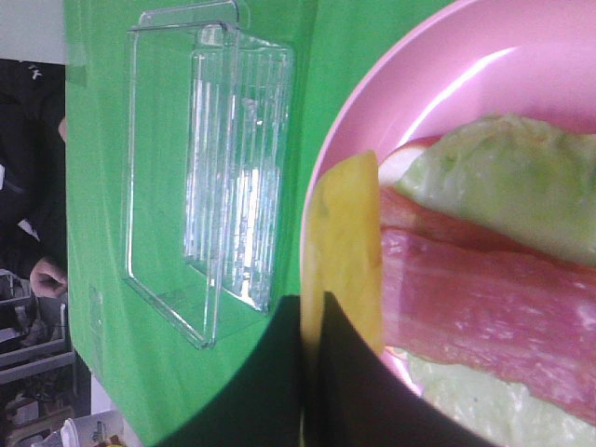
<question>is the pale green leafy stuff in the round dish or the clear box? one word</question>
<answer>Dish</answer>
<question>How far away from the viewer does the surface at (277, 226) sit?</question>
<answer>The camera is 29.4 centimetres from the surface at (277, 226).</answer>
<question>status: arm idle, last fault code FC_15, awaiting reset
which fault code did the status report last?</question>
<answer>FC_15</answer>
<question>Which of the surface at (483, 279) and the surface at (386, 186) is at the front, depth-wise?</question>
<answer>Should be the surface at (483, 279).</answer>
<question>whether the surface at (136, 345) is farther from the viewer than the surface at (517, 219)
True or false?</question>
<answer>true</answer>
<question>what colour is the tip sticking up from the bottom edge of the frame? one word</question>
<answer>Yellow</answer>
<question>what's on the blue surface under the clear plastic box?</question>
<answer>The surface is green, not blue</answer>
<question>Where along the depth axis is the spot at (484, 302), counting from the camera?</question>
<answer>Roughly 16.1 centimetres from the viewpoint.</answer>
